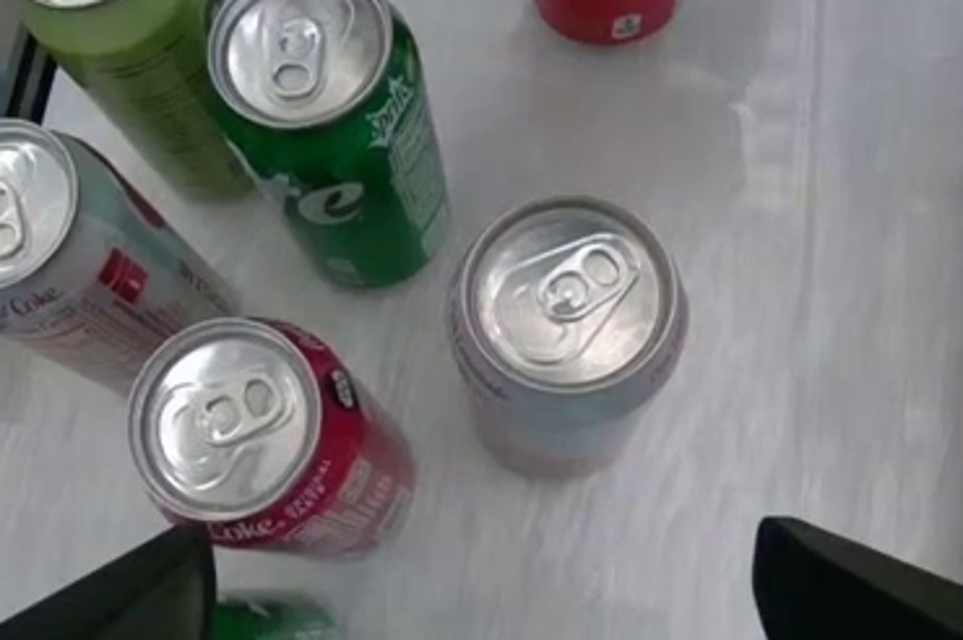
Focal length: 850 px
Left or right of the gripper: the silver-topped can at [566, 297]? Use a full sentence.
Measured against the claw, the silver-topped can at [566, 297] lies right.

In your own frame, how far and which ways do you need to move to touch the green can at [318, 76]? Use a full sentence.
The displacement from the fingertips to the green can at [318, 76] in the end-effector frame is 1 in to the left, 3 in up and 7 in forward.

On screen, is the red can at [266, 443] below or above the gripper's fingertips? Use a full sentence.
In the photo, the red can at [266, 443] is above the gripper's fingertips.

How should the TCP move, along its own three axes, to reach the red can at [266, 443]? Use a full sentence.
Shift 2 in to the left, 1 in down and 4 in forward.

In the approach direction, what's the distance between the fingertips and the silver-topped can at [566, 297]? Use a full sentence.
The approach-axis offset between the TCP and the silver-topped can at [566, 297] is 5 in.

